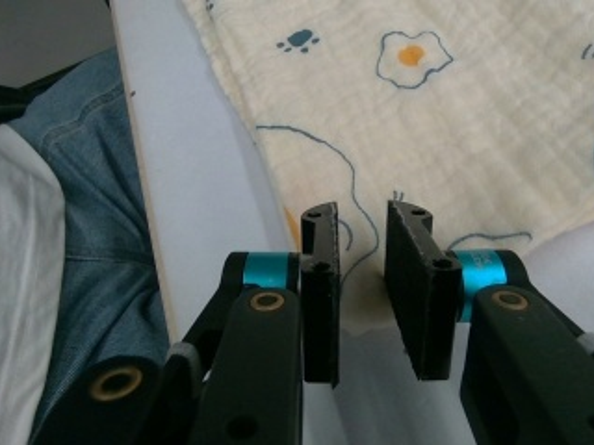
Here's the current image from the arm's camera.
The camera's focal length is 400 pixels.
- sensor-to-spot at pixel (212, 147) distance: 6.3 in
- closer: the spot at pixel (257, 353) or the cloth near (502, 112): the spot at pixel (257, 353)
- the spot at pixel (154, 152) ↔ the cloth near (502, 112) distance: 5.2 in
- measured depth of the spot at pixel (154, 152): 6.6 in
